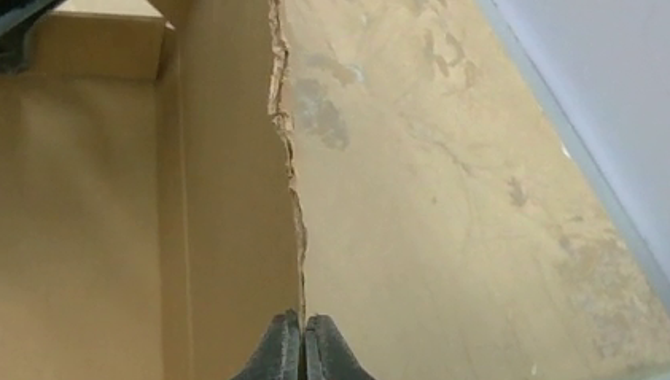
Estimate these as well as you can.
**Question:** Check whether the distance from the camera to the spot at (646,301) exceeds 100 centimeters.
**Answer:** no

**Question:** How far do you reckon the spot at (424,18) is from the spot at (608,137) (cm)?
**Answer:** 19.1 centimeters

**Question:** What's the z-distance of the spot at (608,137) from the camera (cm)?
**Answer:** 60.0 centimeters

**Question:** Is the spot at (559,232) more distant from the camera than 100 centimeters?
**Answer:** no

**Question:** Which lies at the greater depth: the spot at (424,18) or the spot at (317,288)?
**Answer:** the spot at (424,18)

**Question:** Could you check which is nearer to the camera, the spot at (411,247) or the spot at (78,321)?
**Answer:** the spot at (78,321)

